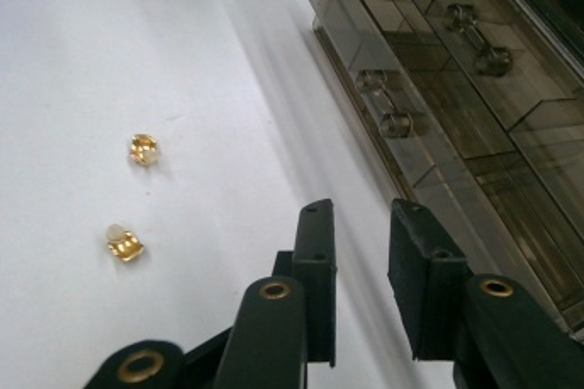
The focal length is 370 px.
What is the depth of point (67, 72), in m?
0.174
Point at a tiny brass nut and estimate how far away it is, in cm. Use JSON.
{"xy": [145, 152], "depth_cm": 16.1}
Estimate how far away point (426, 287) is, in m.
0.076
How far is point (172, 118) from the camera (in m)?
0.182
